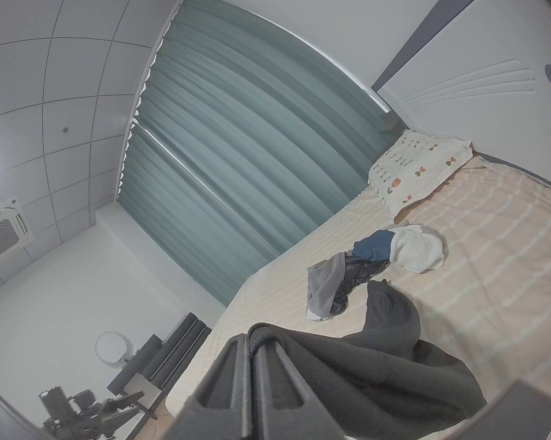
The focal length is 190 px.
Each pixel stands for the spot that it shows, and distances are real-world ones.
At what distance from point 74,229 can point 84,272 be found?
76.2 centimetres

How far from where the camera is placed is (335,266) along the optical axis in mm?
646

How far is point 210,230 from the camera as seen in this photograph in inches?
92.37

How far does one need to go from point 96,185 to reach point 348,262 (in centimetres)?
330.3

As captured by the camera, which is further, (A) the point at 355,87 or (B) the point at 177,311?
(B) the point at 177,311

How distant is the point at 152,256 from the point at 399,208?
3.23 meters

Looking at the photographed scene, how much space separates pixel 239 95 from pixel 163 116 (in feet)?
3.22

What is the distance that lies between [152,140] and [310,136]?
74.30 inches

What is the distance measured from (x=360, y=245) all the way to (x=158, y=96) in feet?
8.03

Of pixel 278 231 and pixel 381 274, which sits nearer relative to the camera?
pixel 381 274

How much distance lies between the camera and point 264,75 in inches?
56.60

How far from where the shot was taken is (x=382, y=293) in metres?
0.47

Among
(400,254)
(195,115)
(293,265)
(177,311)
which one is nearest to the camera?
(400,254)

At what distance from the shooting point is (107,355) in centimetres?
162.3

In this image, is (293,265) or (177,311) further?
(177,311)

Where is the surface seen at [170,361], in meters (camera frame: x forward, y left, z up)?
(1.935, 1.379, -1.931)

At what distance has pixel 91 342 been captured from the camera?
61.78 inches

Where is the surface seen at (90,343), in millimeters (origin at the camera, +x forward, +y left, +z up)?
(1558, 2513, -1693)

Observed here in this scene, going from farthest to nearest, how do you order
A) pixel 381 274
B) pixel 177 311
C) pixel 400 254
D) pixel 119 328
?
pixel 177 311
pixel 119 328
pixel 381 274
pixel 400 254

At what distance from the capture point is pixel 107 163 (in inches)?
81.38

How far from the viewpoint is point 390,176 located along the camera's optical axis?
33.37 inches

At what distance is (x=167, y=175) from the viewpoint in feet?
7.15

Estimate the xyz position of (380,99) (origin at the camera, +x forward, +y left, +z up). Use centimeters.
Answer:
(119.7, -77.1, 86.4)
